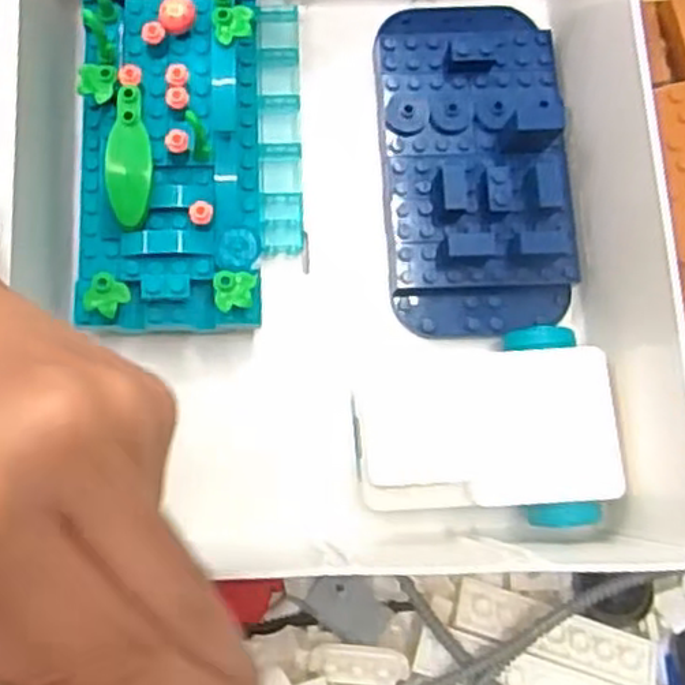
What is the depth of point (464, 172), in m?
0.301
